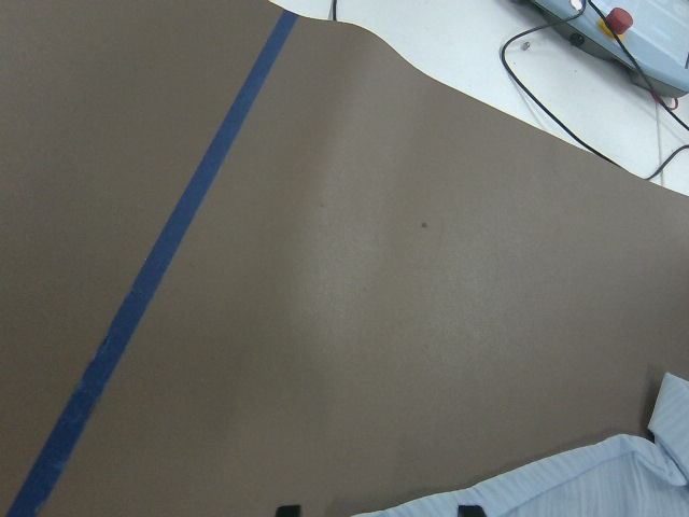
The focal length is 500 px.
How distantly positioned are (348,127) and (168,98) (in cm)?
10.2

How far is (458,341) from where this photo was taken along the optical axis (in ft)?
0.853

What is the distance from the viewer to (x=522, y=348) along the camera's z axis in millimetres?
271

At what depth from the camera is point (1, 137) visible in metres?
0.232

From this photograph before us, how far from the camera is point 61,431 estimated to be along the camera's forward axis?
0.623 feet

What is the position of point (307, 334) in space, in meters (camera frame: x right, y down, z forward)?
(-0.018, 0.034, 0.237)

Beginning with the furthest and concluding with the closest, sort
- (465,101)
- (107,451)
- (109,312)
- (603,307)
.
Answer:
(465,101) → (603,307) → (109,312) → (107,451)

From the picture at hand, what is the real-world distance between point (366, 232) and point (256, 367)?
0.311ft

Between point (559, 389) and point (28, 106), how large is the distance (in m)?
0.305

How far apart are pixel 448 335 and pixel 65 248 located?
0.186 meters

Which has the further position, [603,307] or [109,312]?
[603,307]

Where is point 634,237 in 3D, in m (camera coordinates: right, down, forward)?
(0.194, -0.016, 0.336)

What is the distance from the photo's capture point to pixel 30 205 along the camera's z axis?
22.3 cm

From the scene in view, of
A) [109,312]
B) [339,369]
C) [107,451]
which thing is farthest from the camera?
[339,369]

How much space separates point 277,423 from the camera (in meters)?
0.216

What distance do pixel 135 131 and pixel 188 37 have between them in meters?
0.076

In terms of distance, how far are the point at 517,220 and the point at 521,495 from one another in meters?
0.157

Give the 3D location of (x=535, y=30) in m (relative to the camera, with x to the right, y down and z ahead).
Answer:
(0.221, -0.268, 0.580)

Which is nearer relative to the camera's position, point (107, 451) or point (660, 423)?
point (107, 451)

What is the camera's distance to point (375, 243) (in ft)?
0.887

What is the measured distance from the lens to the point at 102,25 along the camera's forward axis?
27.6cm

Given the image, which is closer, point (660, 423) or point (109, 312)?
point (109, 312)

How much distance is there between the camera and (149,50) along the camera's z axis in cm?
27.9
